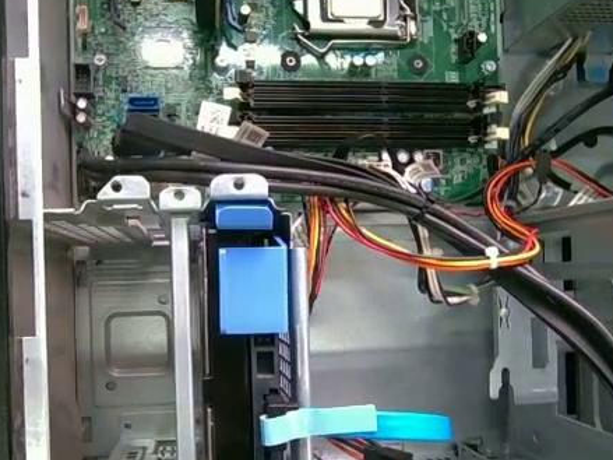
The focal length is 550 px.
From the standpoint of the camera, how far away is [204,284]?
0.560ft

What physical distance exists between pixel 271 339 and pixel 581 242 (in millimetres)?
182

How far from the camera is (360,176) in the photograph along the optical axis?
26.4 centimetres

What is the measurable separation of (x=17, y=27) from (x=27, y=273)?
68mm

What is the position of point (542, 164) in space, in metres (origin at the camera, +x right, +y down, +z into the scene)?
(0.123, -0.034, 0.305)

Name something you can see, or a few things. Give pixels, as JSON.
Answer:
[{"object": "light-blue data cable", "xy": [359, 425]}]

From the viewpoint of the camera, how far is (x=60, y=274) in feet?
0.89

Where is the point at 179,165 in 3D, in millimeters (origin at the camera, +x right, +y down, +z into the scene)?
(-55, -28, 238)

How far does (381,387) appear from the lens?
1.095 ft

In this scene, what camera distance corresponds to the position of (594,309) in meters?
0.27

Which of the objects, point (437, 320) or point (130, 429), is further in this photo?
point (437, 320)

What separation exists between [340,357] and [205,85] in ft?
0.57

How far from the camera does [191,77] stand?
12.30 inches

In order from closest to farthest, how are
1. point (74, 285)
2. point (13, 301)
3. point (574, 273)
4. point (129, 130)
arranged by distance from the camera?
point (13, 301)
point (129, 130)
point (574, 273)
point (74, 285)

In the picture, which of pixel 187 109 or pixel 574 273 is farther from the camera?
pixel 187 109

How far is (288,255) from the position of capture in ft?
0.58

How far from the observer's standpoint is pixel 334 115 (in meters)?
0.32

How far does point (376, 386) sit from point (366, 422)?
0.18 meters
